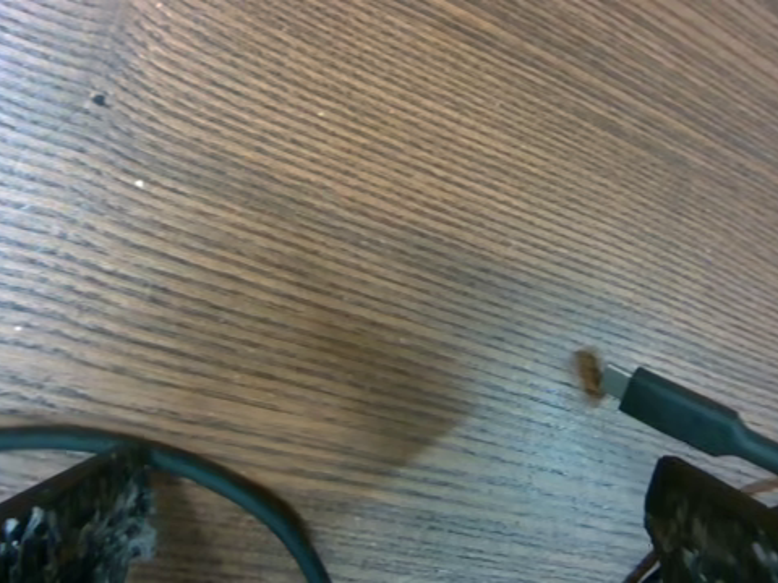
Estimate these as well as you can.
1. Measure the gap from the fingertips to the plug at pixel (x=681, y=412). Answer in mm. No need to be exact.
The fingertips are 67 millimetres from the plug at pixel (x=681, y=412).
